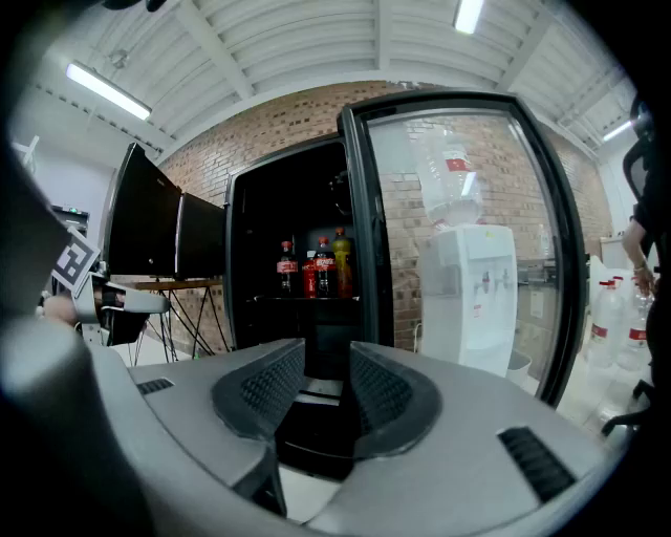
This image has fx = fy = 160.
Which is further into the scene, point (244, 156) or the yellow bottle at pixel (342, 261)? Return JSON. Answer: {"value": "point (244, 156)"}
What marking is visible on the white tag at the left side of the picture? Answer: The tag bears a black-and-white square pattern resembling a fiducial marker.
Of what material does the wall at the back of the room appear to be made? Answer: Brick
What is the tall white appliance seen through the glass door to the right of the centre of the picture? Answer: It is a water dispenser with a large bottle on top.
